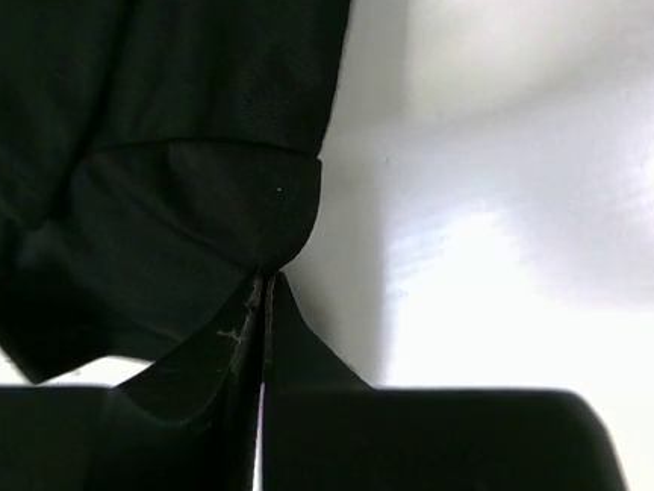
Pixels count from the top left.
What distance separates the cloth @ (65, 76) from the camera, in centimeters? 19.6
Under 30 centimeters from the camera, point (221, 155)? yes
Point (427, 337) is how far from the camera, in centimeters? 21.1
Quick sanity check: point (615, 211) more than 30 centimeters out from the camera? no
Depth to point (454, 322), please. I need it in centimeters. 20.6
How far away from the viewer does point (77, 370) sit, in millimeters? 261
